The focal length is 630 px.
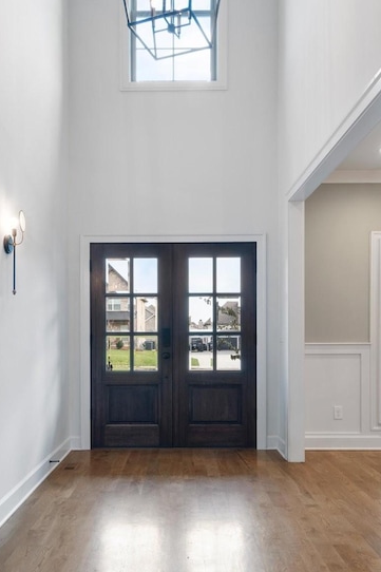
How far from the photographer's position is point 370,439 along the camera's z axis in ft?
19.7

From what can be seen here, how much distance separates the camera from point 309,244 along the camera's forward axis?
245 inches

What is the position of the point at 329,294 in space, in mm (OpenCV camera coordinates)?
(1350, 95, 6168)

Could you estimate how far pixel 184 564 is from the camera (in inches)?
117

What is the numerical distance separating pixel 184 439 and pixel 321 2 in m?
3.87

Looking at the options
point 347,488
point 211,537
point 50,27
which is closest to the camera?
point 211,537

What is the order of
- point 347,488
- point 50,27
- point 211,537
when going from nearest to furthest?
1. point 211,537
2. point 347,488
3. point 50,27

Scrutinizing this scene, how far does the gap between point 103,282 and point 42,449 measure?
1904 millimetres

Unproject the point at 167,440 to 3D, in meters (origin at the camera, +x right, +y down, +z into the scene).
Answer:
(-0.23, 1.51, 6.04)

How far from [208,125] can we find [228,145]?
274mm

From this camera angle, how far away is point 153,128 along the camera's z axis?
622 cm

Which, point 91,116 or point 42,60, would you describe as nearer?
point 42,60

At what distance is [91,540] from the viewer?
10.9 feet

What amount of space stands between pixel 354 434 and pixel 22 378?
3.34 m

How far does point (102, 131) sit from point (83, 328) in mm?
1919

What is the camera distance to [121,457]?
5602mm

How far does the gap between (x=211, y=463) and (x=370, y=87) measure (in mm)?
3393

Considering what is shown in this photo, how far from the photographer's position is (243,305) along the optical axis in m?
6.16

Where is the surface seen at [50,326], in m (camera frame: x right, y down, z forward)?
(-1.17, 0.34, 5.24)

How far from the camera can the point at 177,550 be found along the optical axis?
3166mm

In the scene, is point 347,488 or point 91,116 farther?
point 91,116

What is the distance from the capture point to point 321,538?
337cm

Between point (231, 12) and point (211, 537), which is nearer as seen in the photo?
point (211, 537)
